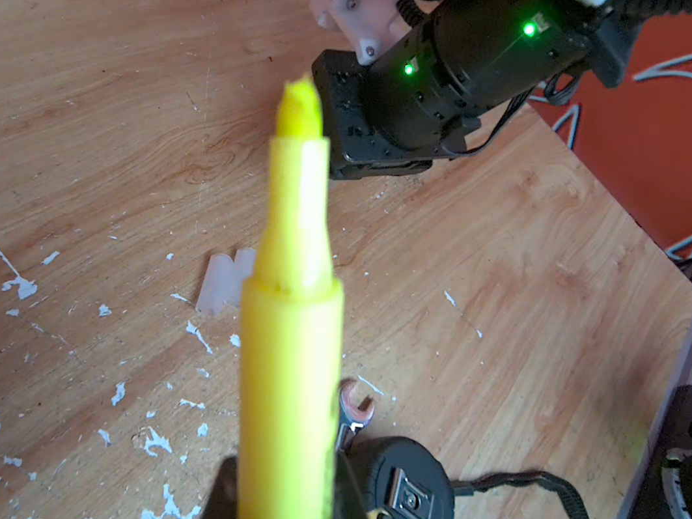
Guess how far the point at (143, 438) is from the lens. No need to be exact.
around 23 centimetres
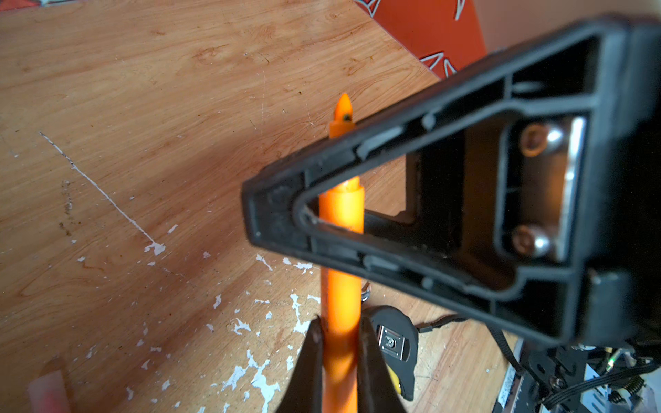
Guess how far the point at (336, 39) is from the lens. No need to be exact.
around 45 centimetres
